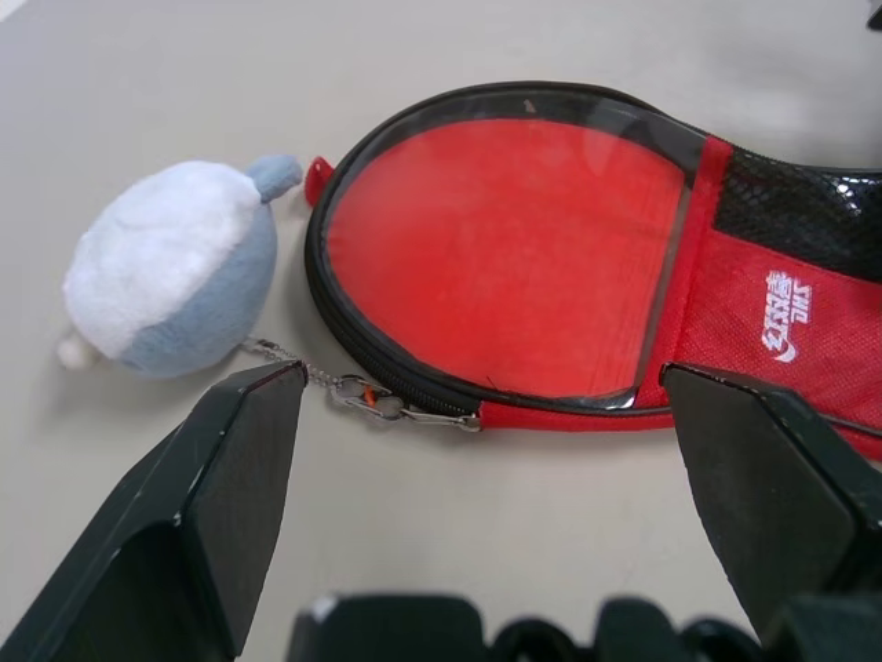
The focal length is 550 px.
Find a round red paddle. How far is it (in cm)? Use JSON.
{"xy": [510, 248], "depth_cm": 23.1}
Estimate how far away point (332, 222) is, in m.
0.232
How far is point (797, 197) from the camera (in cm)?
22.8
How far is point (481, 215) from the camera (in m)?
0.240
